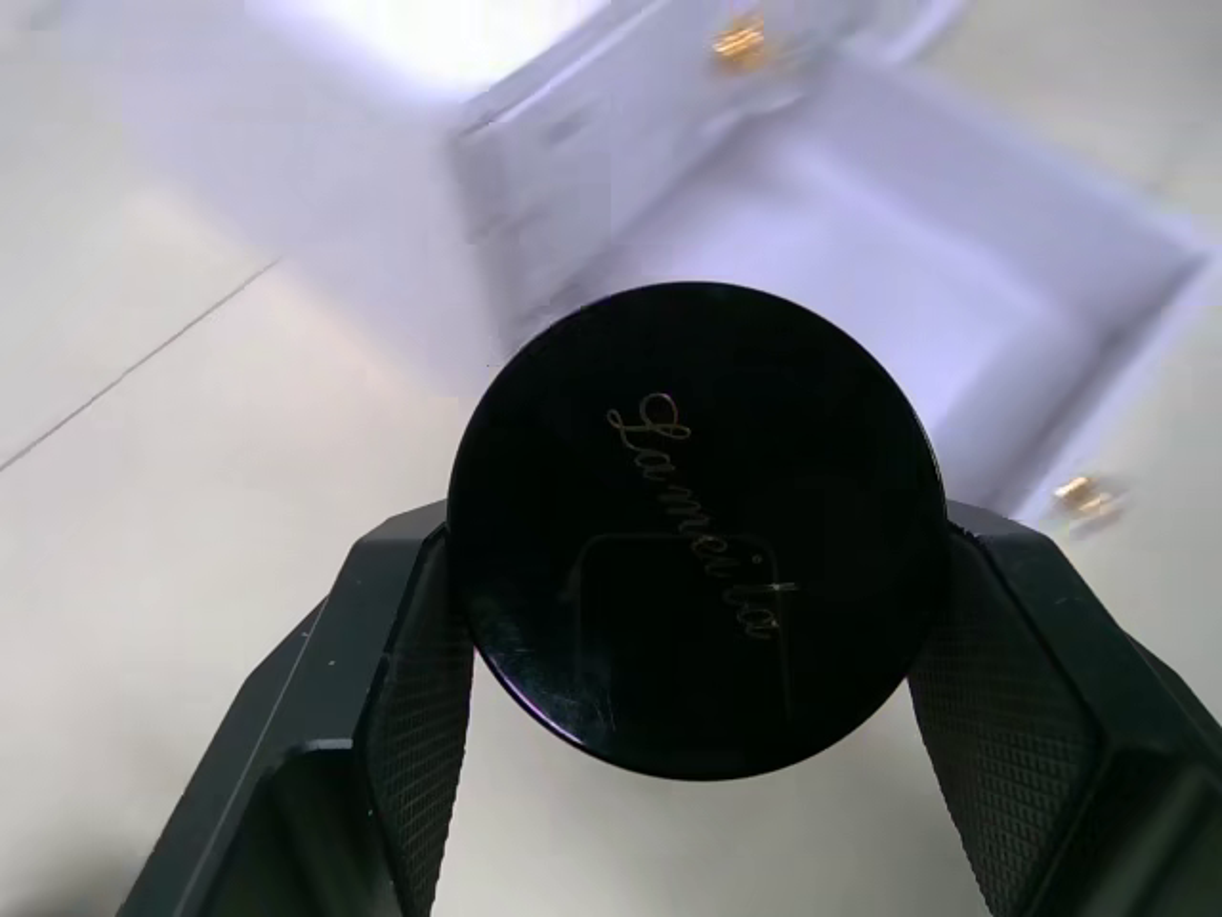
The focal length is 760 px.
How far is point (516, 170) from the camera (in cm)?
14.7
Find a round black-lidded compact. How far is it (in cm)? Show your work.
Position in the image: (697, 520)
Edge pixels: (474, 419), (920, 642)
Size in the image = sqrt((920 - 474)**2 + (642 - 419)**2) = 499 px
Actual size ~ 5.0 cm
Depth = focal length * actual size / size in the image = 760 * 5.0 / 499 = 7.6 cm
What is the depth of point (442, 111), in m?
0.12
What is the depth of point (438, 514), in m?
0.09
